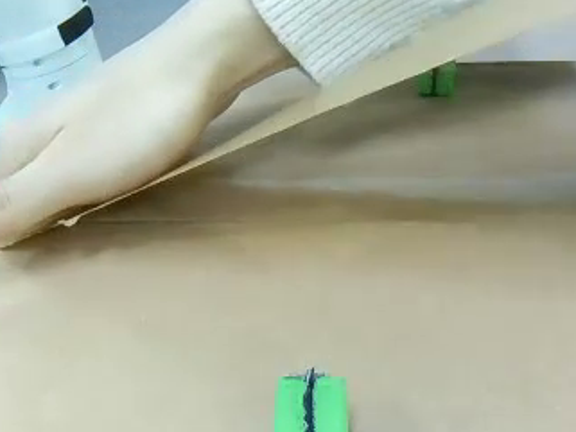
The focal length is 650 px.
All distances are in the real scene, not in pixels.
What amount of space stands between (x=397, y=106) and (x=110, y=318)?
16.0cm

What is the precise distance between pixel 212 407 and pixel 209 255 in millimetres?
63

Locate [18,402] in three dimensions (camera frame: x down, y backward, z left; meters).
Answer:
(0.054, -0.173, 0.078)

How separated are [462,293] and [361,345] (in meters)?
0.033

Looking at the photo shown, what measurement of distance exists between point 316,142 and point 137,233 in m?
0.084

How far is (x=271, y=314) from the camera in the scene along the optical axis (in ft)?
0.603

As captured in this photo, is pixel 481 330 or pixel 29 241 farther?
pixel 29 241

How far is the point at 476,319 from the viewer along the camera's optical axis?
0.557 ft

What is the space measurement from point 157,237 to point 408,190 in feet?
0.307

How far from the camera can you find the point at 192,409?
0.162 metres

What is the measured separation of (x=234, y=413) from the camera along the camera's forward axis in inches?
6.29

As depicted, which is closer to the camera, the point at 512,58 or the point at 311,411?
the point at 311,411

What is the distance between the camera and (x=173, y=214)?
9.68 inches

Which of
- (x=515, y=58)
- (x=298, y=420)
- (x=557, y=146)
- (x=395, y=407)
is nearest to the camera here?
(x=298, y=420)

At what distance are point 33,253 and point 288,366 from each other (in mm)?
128

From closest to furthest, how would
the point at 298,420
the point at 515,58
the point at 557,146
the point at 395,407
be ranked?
the point at 298,420
the point at 395,407
the point at 557,146
the point at 515,58

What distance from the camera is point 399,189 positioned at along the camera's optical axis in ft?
0.774

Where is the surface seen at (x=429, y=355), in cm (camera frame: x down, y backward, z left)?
(3.6, -16.4, -3.7)

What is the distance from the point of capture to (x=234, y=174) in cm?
26.1

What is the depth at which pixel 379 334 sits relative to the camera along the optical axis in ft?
0.563

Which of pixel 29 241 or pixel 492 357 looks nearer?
pixel 492 357

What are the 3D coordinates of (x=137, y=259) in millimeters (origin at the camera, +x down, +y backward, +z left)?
(15, -227, 54)

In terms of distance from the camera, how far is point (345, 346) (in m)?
0.171
